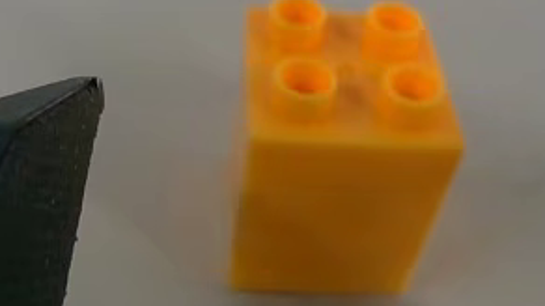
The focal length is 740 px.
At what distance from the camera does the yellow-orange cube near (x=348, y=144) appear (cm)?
10.4 cm

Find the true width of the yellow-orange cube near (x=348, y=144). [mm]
31 mm

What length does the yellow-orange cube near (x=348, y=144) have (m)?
0.048 m

